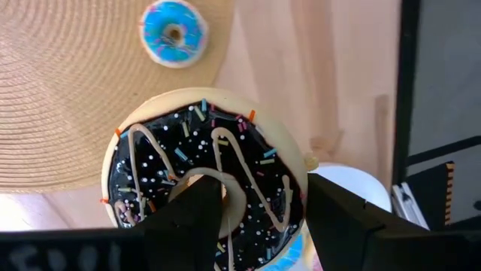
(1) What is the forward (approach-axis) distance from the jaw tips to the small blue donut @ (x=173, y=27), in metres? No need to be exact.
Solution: 0.10 m
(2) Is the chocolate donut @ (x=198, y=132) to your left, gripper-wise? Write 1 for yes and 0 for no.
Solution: 1
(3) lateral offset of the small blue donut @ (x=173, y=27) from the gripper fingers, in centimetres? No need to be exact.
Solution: left 6 cm
